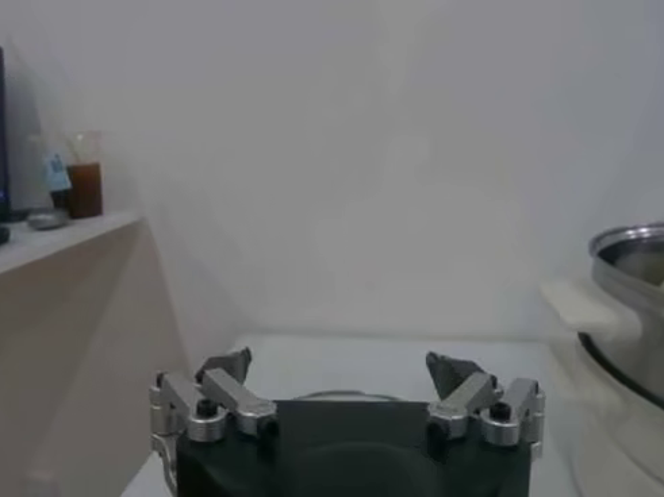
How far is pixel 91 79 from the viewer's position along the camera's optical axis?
0.669 meters

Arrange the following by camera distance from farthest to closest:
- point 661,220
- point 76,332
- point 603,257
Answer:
1. point 76,332
2. point 661,220
3. point 603,257

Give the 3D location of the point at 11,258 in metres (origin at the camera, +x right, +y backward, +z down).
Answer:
(-0.370, -0.501, 0.012)

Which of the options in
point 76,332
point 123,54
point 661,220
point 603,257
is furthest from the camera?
point 76,332

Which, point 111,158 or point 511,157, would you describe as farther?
point 111,158

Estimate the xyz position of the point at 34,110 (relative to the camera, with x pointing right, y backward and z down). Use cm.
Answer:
(-47.7, -69.8, -22.2)

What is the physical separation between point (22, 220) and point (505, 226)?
696mm

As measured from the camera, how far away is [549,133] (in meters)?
0.577

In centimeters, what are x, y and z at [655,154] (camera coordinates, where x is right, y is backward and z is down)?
(40.6, -56.1, -11.8)

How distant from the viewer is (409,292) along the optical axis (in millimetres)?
660

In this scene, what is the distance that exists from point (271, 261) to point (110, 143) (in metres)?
0.312

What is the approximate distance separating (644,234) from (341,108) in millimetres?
387

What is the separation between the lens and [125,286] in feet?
2.434

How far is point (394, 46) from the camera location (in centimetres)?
58.5

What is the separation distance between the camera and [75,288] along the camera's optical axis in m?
0.760

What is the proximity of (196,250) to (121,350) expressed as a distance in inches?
9.77

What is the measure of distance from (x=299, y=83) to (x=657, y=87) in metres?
0.448

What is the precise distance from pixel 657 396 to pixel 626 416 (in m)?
0.031

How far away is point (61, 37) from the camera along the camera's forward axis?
0.663 metres

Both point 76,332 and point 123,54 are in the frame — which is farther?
point 76,332

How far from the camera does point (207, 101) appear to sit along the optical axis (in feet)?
2.117

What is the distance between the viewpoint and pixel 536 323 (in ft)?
2.095
